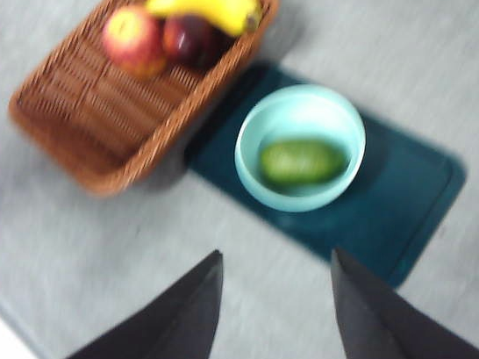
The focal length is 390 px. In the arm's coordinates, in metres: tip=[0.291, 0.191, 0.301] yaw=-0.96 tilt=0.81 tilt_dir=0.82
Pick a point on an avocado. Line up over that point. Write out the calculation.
Avocado: at (301, 161)
Spot straight below the gripper: (336, 316)
Offset right in the image ≈ -0.021 m
Offset up in the image ≈ 0.131 m
Image right, in the arm's axes = (cos(yaw), sin(yaw)) = (cos(-0.96), sin(-0.96)) = (0.574, -0.819)
Image up, in the arm's axes = (-sin(yaw), cos(yaw)) = (0.819, 0.574)
Move = offset right × image right + offset up × image up = -0.021 × (0.574, -0.819) + 0.131 × (0.819, 0.574) = (0.095, 0.092) m
Goal = tip + move = (0.291, 0.191) + (0.095, 0.092) = (0.386, 0.283) m
Distance to move = √(0.095² + 0.092²) = 0.132 m
Lined up before moving (within 0.02 m)? 0.132 ≥ 0.02, so no
